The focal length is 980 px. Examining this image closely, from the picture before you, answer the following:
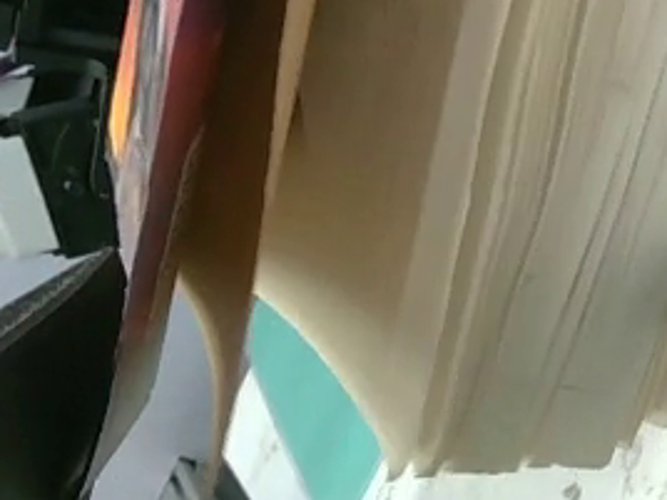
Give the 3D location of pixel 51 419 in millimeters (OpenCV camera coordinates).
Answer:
(-34, 20, 124)

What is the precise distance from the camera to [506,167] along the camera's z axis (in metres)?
0.134

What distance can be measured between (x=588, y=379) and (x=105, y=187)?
0.241 meters

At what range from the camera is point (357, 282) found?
0.504 ft

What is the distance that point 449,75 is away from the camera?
13.1 centimetres

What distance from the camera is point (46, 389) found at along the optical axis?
123 millimetres

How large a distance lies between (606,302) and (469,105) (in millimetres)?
39

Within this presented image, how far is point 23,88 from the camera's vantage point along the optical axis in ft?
1.185

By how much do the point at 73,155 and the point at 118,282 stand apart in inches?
8.46

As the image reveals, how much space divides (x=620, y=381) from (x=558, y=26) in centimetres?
6.0

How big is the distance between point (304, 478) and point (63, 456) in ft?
1.757

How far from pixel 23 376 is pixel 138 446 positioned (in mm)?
770

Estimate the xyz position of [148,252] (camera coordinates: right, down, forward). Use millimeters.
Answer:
(-23, 0, 123)

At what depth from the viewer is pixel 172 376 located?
2.791ft

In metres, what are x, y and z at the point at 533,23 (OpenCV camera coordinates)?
(0.026, -0.030, 0.125)

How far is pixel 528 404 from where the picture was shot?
0.154 m

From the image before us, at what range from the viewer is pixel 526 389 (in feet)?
0.499

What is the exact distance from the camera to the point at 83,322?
13.6 cm
